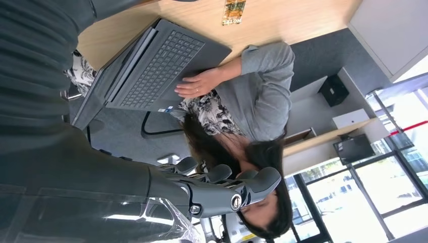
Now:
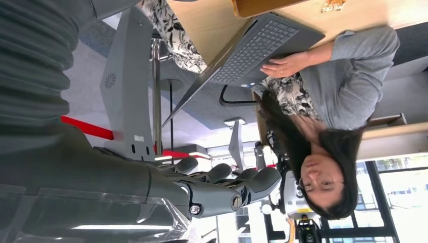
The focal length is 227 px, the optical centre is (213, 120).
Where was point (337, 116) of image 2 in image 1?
[258, 127]
